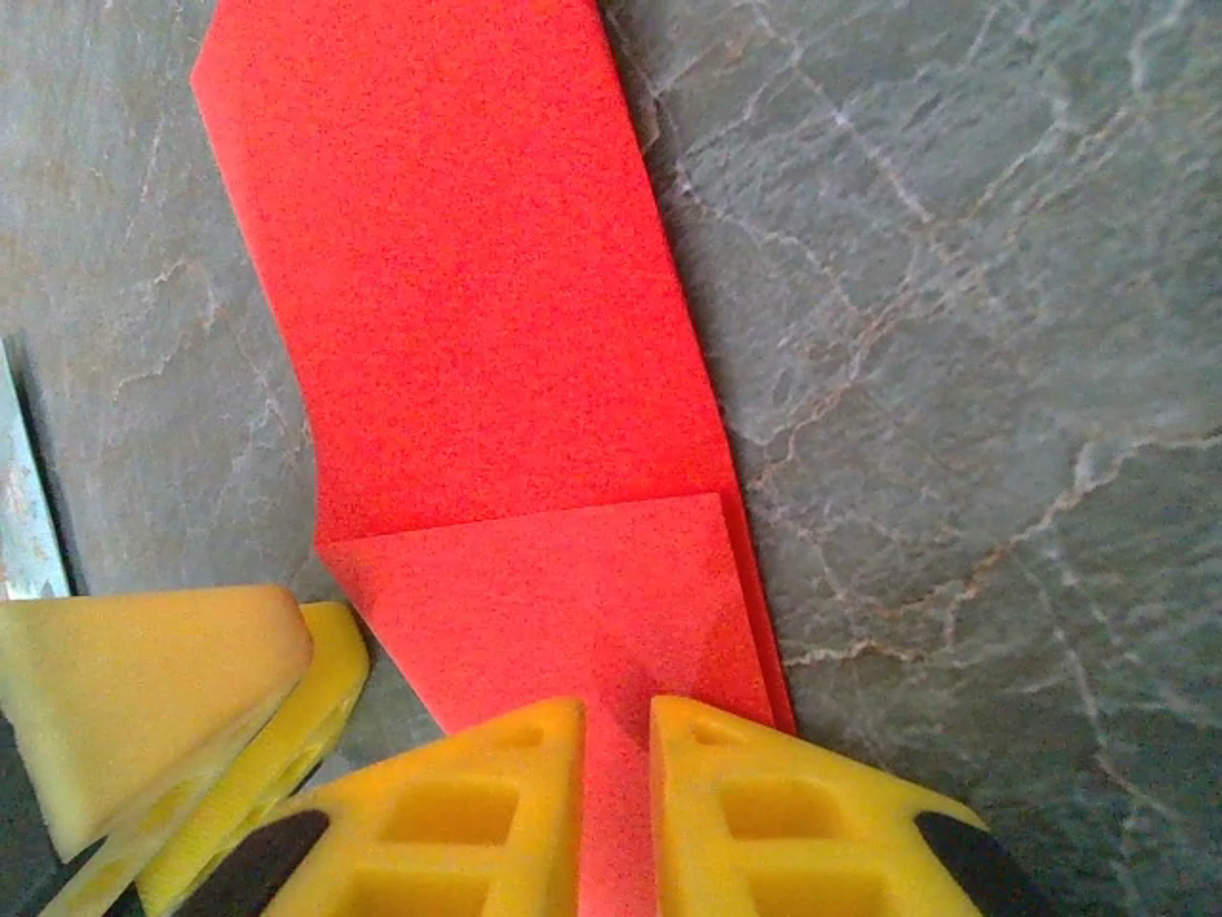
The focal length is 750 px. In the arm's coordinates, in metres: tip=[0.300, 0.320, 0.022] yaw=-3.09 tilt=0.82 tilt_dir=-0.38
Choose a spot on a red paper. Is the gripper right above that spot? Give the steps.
Red paper: at (608, 606)
Spot straight below the gripper: (635, 725)
Error right in the image ~ -0.004 m
Error up in the image ~ 0.015 m
Image right, in the arm's axes = (cos(yaw), sin(yaw)) = (cos(-3.09), sin(-3.09)) = (-0.999, -0.052)
Image up, in the arm's axes = (-sin(yaw), cos(yaw)) = (0.052, -0.999)
Move = error right * image right + error up * image up = -0.004 * (-0.999, -0.052) + 0.015 * (0.052, -0.999) = (0.005, -0.015) m
Target = tip + move = (0.300, 0.320) + (0.005, -0.015) = (0.305, 0.305) m
Distance to move = sqrt(0.005**2 + (-0.015)**2) = 0.016 m
Lined up (within 0.02 m)? 0.016 < 0.02, so yes
